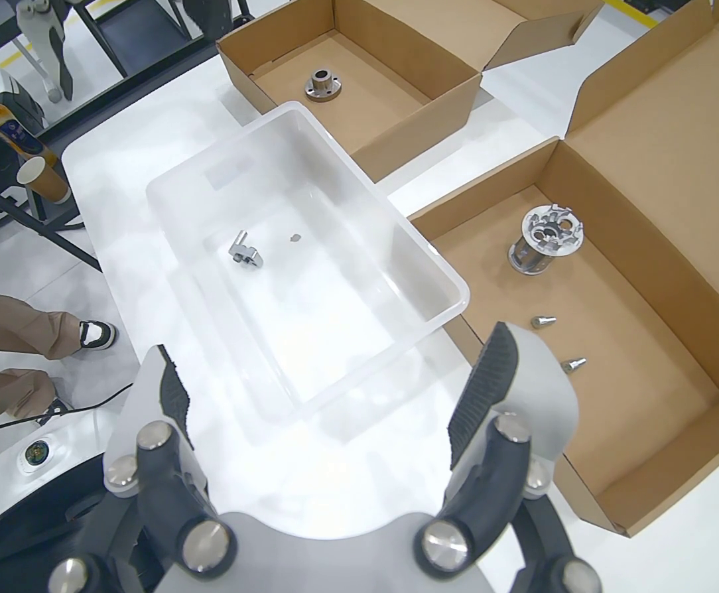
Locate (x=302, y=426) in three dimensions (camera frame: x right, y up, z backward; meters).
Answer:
(-0.060, -0.136, -0.320)

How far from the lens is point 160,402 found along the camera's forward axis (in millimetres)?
84

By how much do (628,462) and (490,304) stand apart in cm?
19.4

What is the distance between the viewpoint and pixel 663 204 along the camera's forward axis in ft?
0.99

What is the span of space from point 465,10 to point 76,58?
235.8 cm

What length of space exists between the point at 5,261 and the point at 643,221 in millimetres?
1976

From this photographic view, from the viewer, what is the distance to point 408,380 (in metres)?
0.33

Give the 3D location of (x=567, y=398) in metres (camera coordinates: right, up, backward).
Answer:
(0.052, -0.026, -0.079)

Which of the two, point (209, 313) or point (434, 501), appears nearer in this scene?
point (434, 501)

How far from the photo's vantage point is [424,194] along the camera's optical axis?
415mm

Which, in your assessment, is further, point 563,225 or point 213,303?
point 213,303

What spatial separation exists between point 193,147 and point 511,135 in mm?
460

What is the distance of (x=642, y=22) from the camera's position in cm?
148.1

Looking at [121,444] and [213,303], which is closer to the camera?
[121,444]

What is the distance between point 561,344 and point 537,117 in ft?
4.36

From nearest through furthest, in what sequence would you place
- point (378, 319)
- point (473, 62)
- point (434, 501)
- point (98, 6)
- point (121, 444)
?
point (121, 444) < point (434, 501) < point (378, 319) < point (473, 62) < point (98, 6)

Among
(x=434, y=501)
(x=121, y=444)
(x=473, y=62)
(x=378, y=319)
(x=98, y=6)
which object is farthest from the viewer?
(x=98, y=6)

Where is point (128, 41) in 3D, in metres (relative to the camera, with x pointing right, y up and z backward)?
(-1.197, 1.328, -1.537)

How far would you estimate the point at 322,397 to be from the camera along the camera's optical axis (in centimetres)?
26.4

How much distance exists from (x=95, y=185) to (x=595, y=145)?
0.66 meters

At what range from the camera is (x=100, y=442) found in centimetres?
57.8

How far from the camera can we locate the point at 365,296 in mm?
368

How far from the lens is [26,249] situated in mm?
1209
